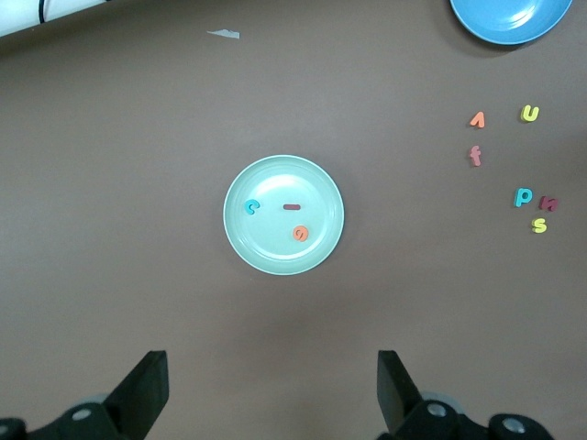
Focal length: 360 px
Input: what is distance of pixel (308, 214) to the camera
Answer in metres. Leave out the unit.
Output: 0.597
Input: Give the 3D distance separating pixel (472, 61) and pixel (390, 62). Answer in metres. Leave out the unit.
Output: 0.134
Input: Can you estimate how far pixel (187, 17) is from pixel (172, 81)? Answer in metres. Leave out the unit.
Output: 0.103
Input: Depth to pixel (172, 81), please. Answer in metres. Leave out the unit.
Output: 0.583
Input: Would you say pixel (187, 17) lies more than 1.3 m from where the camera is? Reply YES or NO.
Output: NO
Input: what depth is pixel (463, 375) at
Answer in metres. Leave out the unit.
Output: 0.629
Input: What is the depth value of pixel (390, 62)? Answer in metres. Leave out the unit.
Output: 0.576
